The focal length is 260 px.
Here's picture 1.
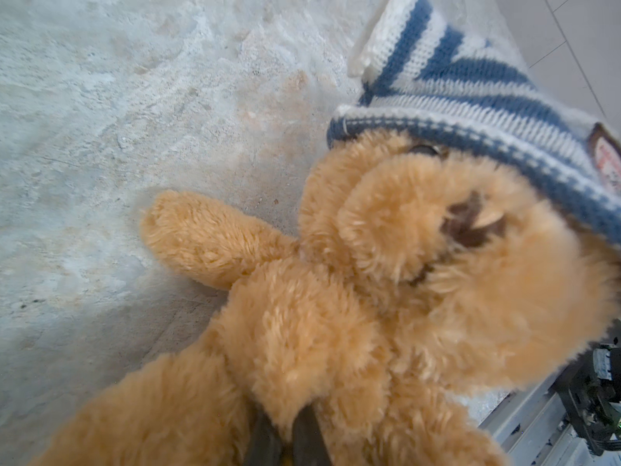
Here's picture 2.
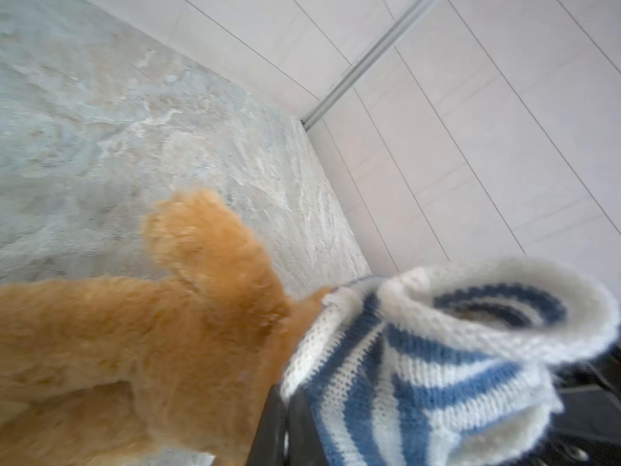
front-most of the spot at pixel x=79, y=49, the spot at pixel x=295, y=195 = the spot at pixel x=79, y=49
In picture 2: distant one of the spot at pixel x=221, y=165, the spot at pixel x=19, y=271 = the spot at pixel x=221, y=165
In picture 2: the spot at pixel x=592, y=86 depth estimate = 57 centimeters
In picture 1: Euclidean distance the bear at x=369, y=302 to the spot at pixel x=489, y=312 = 3 centimeters
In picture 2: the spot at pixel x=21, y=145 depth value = 23 centimeters
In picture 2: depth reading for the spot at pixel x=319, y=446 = 6 centimeters
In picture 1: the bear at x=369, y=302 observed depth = 9 centimeters
